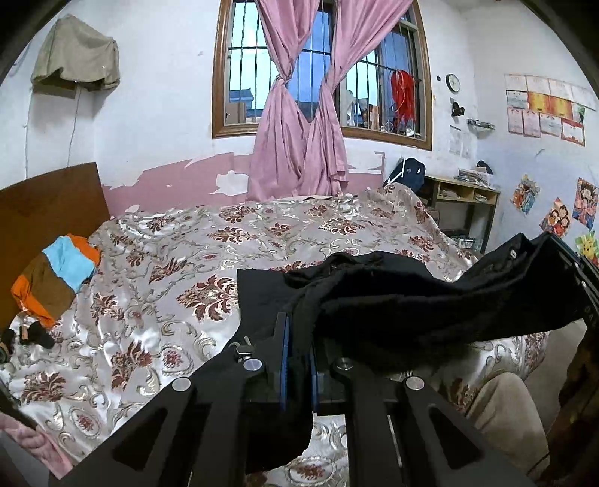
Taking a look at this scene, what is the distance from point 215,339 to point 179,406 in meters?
0.388

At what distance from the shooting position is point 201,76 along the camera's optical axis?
1.026 m

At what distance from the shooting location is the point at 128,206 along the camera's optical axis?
1.276m

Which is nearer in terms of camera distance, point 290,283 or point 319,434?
point 319,434

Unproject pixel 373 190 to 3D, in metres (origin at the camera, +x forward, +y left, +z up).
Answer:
(1.463, -0.529, 0.480)

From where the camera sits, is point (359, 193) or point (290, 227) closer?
point (290, 227)

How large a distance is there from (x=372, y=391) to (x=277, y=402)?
0.098ft

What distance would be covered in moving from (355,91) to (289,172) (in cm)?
83.7

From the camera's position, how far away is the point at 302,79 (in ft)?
4.001

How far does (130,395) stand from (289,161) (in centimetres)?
142.5

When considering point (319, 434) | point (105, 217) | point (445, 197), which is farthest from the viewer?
point (445, 197)

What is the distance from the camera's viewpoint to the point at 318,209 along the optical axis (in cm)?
125.6

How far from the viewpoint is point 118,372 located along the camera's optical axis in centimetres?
34.2

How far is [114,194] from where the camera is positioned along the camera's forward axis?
3.930ft

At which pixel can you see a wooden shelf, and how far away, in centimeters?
[464,200], 147.1 centimeters

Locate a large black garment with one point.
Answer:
(404, 311)

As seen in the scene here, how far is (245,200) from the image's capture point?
1.481 meters

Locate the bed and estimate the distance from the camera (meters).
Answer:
[179,270], 0.615 meters

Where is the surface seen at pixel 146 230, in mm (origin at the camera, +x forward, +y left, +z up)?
(1062, 810, 163)

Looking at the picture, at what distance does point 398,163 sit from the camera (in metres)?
1.595
